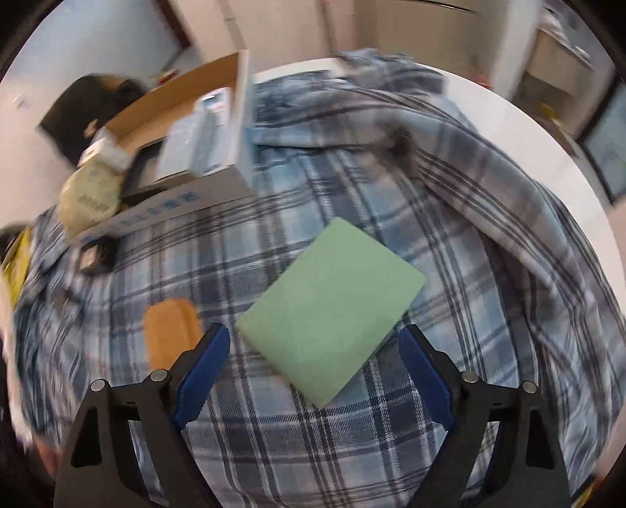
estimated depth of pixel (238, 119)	14.4cm
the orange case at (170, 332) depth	12.9cm
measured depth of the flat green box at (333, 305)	13.1cm
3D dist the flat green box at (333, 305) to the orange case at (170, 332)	10.4cm
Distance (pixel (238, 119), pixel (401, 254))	14.4cm
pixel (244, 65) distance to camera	16.6cm
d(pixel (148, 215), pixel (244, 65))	16.4cm
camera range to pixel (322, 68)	22.1cm
